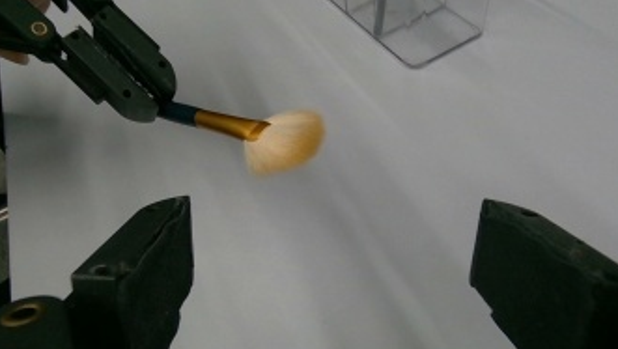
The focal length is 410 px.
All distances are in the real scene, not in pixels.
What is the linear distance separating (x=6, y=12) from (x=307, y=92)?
0.18 m

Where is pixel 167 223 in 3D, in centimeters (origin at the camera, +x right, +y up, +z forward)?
(-2.9, -1.0, 8.1)

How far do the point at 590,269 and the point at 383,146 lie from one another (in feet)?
0.59

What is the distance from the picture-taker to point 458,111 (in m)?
0.25

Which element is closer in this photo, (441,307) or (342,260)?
(441,307)

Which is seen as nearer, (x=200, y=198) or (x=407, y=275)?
(x=407, y=275)

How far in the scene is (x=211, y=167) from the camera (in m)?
0.26

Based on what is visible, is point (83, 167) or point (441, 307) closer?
point (441, 307)

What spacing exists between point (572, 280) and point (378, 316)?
129 mm

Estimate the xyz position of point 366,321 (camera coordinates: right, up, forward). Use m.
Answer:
(0.027, -0.069, 0.187)

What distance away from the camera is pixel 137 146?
284 millimetres

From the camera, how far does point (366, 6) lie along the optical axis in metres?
0.32

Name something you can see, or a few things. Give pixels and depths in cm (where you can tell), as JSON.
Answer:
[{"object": "clear holder", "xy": [415, 10]}, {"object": "brush", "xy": [271, 137], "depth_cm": 12.3}]

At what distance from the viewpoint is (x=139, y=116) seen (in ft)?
0.52

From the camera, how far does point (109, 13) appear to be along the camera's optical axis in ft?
0.51

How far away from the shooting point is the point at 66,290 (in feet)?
0.74

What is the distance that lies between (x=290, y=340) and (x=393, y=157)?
4.58 inches

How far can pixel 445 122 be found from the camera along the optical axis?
0.25m
